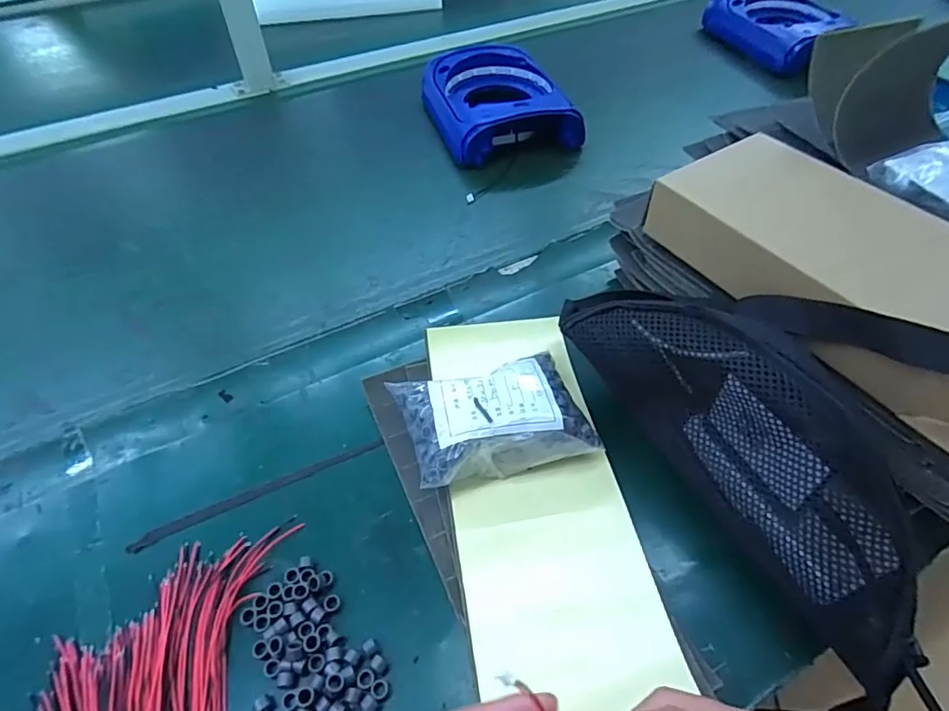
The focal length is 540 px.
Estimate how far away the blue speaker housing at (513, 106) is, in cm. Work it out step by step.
Edges: (425, 110), (579, 110)
Physical span ≈ 20.9 cm
Span in pixels = 579 − 425 = 154 px
Depth = focal length × physical span / span in pixels = 540 × 20.9 / 154 = 73.3 cm
